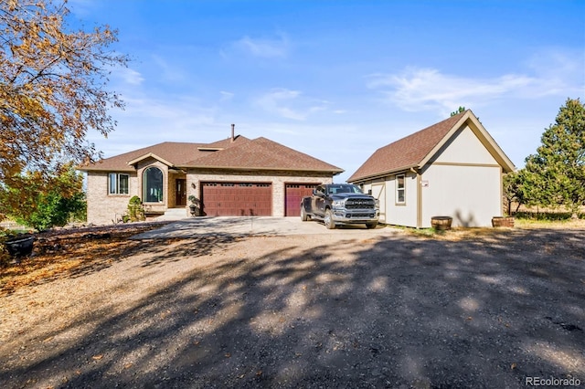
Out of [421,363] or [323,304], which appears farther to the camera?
[323,304]

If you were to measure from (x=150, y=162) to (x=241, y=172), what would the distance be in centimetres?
769

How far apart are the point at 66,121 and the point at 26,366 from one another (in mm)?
6554

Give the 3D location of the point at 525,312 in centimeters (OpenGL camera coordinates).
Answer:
(335, -170, -426)

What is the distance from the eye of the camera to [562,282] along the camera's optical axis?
218 inches

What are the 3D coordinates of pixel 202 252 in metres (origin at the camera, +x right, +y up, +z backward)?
(-2.55, -1.64, -8.38)

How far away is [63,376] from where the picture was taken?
294 cm

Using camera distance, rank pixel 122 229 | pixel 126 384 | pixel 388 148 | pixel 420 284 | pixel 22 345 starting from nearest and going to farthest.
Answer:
1. pixel 126 384
2. pixel 22 345
3. pixel 420 284
4. pixel 122 229
5. pixel 388 148

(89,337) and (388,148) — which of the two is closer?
(89,337)

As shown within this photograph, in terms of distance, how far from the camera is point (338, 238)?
10.7 metres

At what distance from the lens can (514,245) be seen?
933 centimetres

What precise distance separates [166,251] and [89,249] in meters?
2.60

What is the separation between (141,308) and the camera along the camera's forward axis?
4.59 metres

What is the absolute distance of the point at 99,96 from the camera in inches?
324

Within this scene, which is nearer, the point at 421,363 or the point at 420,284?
the point at 421,363

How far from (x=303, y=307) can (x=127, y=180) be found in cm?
2348

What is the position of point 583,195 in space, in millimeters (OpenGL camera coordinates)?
(17378, -82, -17672)

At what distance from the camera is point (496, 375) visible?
2.83 meters

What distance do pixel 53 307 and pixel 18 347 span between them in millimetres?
1294

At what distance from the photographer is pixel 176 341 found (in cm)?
355

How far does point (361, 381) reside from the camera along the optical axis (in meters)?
2.76

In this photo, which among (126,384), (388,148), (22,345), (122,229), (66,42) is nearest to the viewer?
(126,384)

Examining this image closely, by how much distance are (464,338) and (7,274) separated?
9.13m
